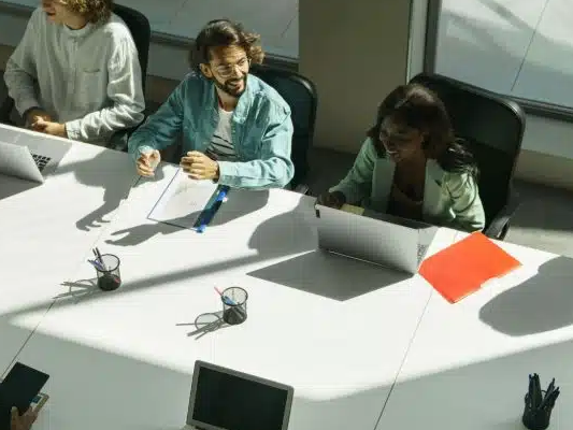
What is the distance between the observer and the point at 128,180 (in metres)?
4.01

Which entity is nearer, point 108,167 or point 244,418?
point 244,418

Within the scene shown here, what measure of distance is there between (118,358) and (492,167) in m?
1.44

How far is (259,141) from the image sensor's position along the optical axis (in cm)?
403

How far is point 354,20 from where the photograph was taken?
16.4 feet

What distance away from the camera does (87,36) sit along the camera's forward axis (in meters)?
4.30

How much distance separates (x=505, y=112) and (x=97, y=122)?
154 cm

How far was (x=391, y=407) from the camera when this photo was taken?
3198 mm

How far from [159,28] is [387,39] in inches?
54.9

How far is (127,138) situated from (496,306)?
167 centimetres

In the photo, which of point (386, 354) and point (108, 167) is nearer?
point (386, 354)

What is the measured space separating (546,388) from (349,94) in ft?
7.53

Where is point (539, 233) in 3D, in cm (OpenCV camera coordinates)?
(107, 8, 495)

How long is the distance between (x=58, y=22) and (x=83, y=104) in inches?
14.1

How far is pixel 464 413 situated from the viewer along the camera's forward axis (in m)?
3.18

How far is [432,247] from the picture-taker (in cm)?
373

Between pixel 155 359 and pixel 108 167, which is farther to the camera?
pixel 108 167

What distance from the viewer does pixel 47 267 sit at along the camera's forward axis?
11.9 feet

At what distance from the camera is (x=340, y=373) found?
10.8 feet

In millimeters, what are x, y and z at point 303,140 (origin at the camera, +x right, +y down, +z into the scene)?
(61, -273, 4192)

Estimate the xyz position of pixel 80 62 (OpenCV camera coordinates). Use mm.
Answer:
(-799, -590, 4375)
